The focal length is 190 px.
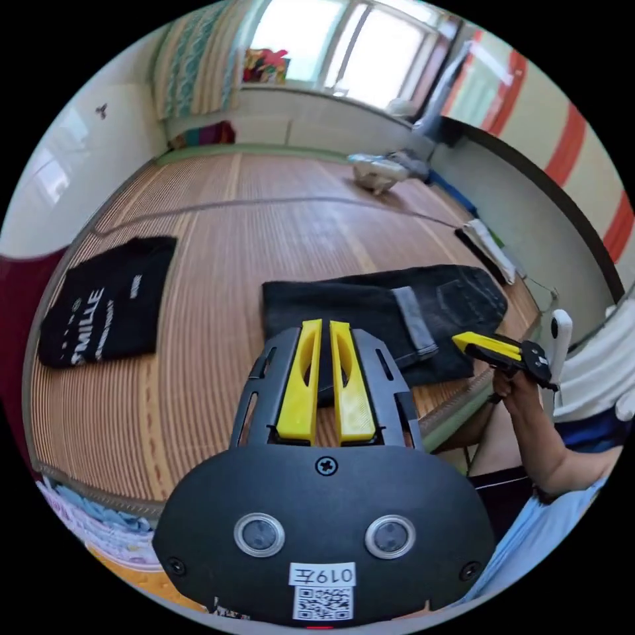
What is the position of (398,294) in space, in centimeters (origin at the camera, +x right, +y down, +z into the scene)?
(20.2, -6.8, 46.3)

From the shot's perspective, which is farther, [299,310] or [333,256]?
[333,256]

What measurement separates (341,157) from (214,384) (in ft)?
6.65

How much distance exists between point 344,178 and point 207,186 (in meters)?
0.83

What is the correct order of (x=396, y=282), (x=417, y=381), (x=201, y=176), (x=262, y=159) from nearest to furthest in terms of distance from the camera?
(x=417, y=381) < (x=396, y=282) < (x=201, y=176) < (x=262, y=159)

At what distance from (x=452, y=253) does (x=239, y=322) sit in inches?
39.83

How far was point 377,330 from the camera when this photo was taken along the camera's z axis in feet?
1.33

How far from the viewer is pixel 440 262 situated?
2.247 feet

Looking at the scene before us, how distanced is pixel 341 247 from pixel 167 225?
0.63 meters

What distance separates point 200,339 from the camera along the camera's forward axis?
0.33 meters

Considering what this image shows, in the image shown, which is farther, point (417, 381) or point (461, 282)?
point (461, 282)

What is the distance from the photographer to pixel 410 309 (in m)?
0.45

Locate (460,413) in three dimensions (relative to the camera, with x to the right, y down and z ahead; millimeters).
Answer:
(391, 262, 399)

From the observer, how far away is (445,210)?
1223 millimetres

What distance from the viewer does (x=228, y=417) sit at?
0.907 ft

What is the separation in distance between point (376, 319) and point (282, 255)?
0.995 feet

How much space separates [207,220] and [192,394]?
1.835 feet

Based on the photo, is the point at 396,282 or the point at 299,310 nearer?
the point at 299,310

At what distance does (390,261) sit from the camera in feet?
1.93

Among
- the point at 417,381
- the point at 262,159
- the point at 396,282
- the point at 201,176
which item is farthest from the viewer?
the point at 262,159

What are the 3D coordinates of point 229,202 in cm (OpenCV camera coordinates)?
(-36.9, -46.9, 59.4)

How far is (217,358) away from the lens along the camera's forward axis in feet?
1.06

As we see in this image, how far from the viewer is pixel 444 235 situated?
88.6 centimetres
